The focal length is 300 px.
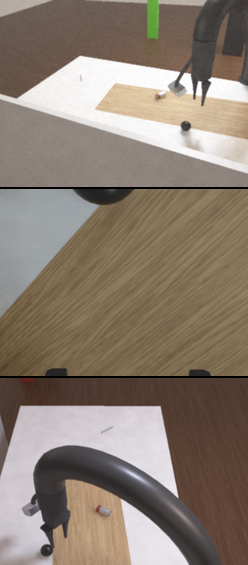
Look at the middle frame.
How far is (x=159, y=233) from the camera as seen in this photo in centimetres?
19.1

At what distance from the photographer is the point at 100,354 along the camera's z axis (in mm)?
254

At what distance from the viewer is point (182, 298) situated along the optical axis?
0.717 ft

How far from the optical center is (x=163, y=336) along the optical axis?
24.0 cm

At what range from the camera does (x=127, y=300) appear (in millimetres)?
222

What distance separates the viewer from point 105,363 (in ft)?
0.854

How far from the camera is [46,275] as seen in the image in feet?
0.698

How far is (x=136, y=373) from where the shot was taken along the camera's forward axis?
265mm

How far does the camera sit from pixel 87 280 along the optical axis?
0.214m
